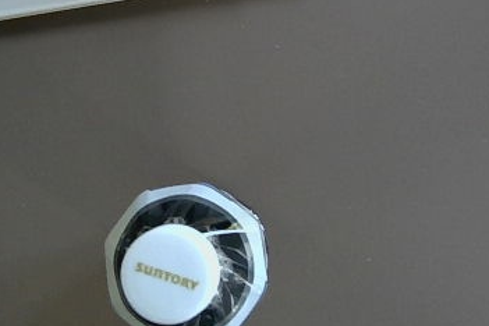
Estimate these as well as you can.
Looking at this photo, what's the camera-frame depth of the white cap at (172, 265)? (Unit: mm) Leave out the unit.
204
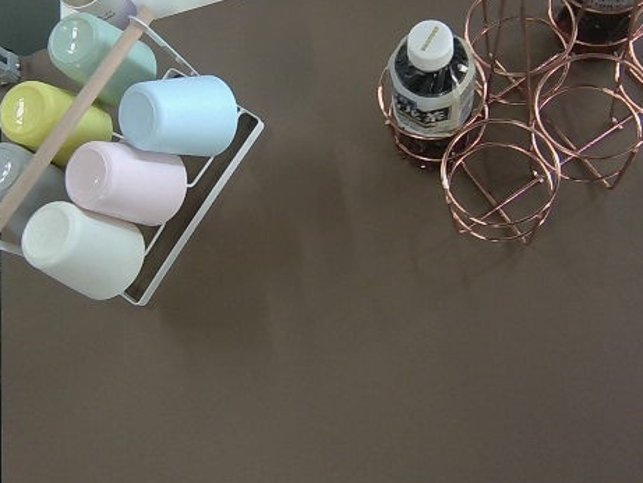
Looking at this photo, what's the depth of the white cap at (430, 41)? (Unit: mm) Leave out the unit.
464
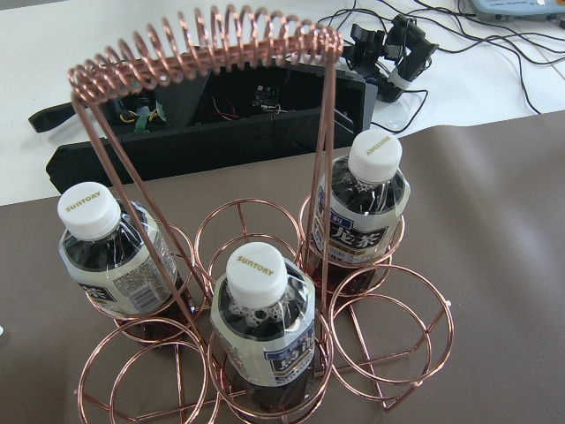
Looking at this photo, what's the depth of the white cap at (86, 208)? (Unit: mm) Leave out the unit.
260
